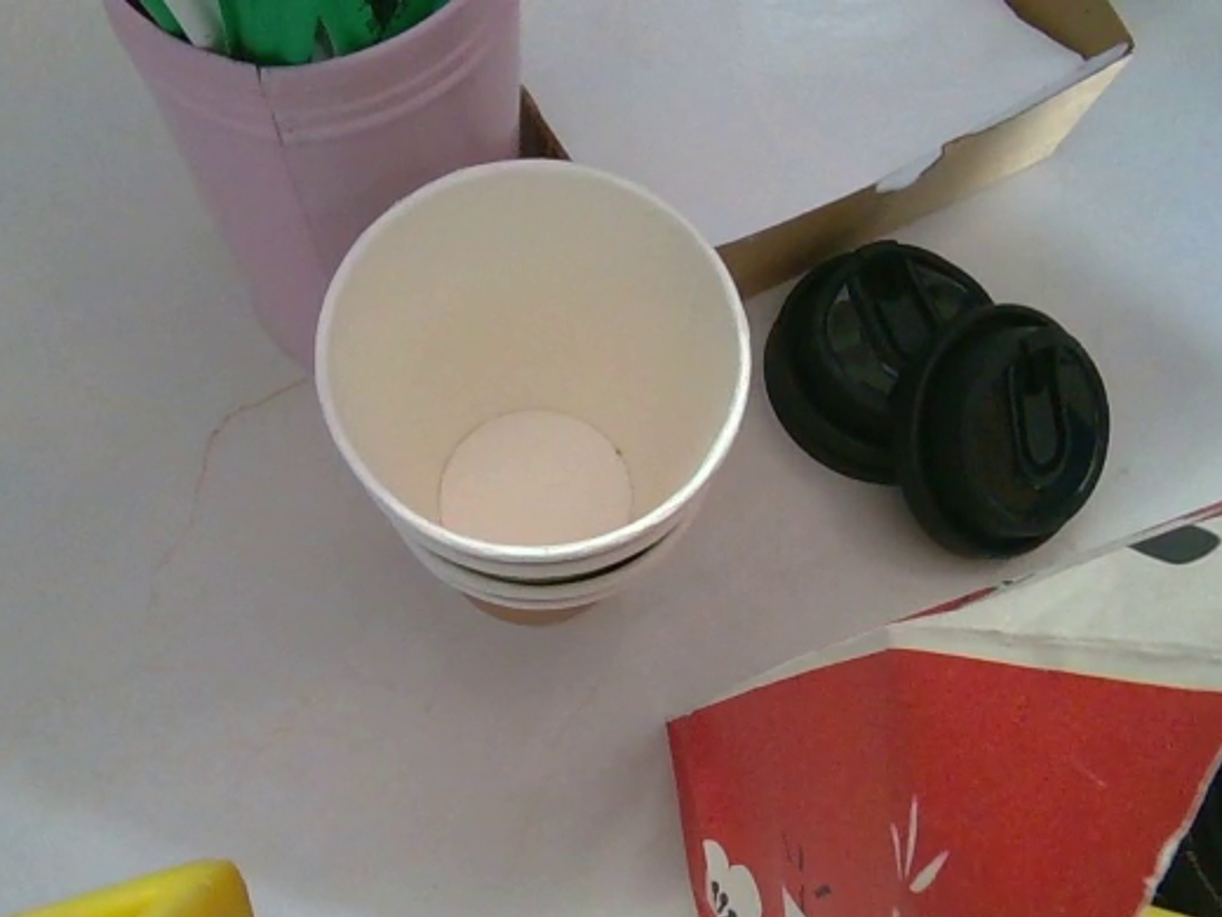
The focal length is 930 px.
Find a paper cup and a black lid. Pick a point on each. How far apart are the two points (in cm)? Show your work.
Paper cup: pixel (536, 353), depth ≈ 25.9 cm
Black lid: pixel (999, 412), depth ≈ 30.5 cm
Gap across the image ≈ 15.3 cm
Depth gap = 30.5 − 25.9 = 4.6 cm
Total distance = √(gap across the image² + depth gap²) = √(15.3² + 4.6²) = 16.0 cm
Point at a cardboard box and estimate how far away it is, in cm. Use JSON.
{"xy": [990, 154], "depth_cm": 35.0}
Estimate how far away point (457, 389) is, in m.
0.261
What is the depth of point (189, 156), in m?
0.248
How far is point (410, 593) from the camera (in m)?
0.326
